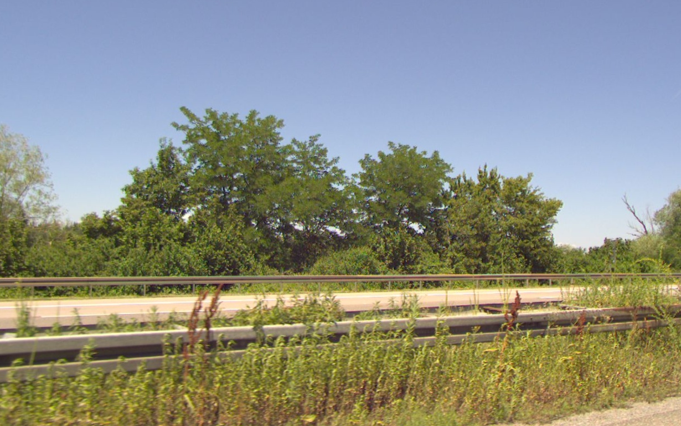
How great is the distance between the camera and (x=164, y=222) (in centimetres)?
2582

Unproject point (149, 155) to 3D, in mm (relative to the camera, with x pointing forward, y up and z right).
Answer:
(30402, 3050, -10608)

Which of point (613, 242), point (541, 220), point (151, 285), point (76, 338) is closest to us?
point (76, 338)

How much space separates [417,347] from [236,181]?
101ft

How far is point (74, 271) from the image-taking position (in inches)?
887

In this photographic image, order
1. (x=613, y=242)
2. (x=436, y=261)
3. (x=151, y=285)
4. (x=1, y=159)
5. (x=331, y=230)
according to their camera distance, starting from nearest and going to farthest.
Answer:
(x=151, y=285)
(x=1, y=159)
(x=436, y=261)
(x=331, y=230)
(x=613, y=242)

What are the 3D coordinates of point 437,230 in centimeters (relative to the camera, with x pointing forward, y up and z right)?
(3780, -119, 672)

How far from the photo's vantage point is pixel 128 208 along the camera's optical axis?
27.2 m

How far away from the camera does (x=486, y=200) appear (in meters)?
37.3

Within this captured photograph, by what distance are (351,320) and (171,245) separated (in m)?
20.8

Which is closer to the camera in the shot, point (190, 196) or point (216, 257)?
point (216, 257)

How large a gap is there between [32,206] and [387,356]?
28301 mm

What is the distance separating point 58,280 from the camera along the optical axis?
2019 cm

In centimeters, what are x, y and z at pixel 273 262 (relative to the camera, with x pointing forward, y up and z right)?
(3209, -280, -398)

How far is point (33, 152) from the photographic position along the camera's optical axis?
27719 mm

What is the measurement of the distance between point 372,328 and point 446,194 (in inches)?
1375

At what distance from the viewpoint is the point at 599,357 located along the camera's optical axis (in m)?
6.13

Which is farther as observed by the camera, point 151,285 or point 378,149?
point 378,149

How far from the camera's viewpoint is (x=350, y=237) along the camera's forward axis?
35.7 m

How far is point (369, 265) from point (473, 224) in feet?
30.2

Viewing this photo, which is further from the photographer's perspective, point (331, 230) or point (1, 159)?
point (331, 230)

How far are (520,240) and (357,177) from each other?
11.6 meters

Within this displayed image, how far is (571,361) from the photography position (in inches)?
224
